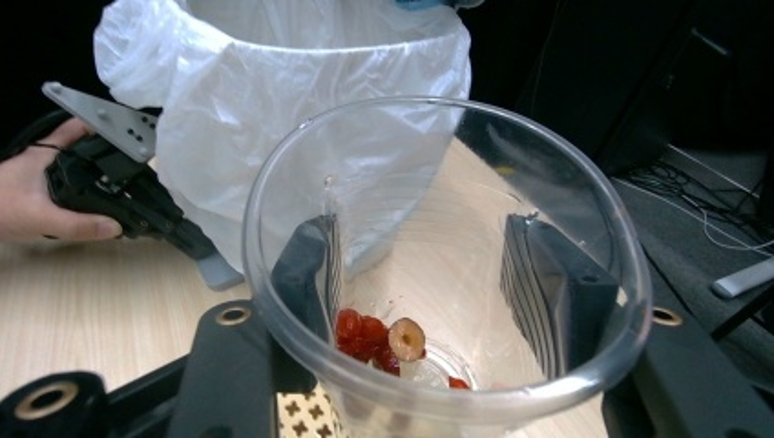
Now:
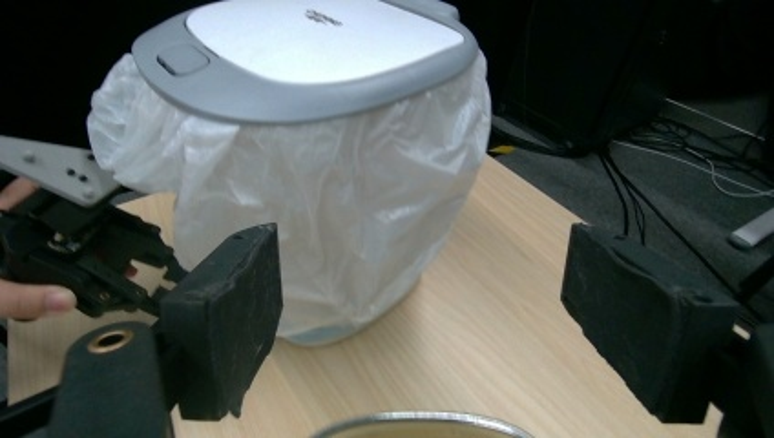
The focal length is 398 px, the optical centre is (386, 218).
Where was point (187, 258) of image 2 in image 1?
[165, 171]
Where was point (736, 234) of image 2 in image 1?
[719, 283]
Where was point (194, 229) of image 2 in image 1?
[175, 140]
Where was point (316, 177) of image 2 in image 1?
[292, 106]
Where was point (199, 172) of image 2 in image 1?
[187, 81]
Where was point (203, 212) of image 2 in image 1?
[185, 124]
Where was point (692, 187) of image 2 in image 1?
[683, 232]
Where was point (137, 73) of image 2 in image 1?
out of view
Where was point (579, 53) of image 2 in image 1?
[589, 86]
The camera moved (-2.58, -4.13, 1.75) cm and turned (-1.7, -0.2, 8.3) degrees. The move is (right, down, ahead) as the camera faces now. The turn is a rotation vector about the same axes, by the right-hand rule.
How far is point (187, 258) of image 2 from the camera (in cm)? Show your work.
In image 1: (165, 171)
Lens distortion: small
Without the rotation = (165, 171) rotated by (1.7, 0.2, -8.3) degrees = (161, 192)
Disparity in y = 192 - 258 = -66 px
Pixels from centre = 192 - 218 = -26 px
Depth = (focal length * move down - pixels from centre * move ahead) / disparity = (398 * (-4.13) - (-26) * 1.75) / (-66) = (-1643.74 - (-45.5)) / (-66) = -1598.24 / (-66) = 24.2 cm
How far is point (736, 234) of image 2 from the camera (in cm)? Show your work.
In image 1: (719, 283)
Lens distortion: small
Without the rotation = (719, 283) rotated by (1.7, 0.2, -8.3) degrees = (726, 222)
Disparity in y = 222 - 234 = -12 px
Pixels from centre = 222 - 218 = 4 px
Depth = (focal length * move down - pixels from centre * move ahead) / disparity = (398 * (-4.13) - 4 * 1.75) / (-12) = (-1643.74 - 7) / (-12) = -1650.74 / (-12) = 137.6 cm
